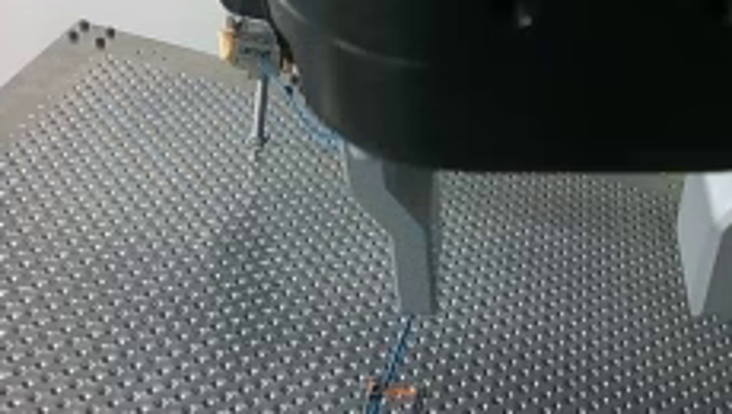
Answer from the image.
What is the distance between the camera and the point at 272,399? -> 0.728 m
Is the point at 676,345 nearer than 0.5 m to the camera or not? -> no
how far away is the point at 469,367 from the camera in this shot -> 0.786 m
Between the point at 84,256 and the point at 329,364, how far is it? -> 0.227 m
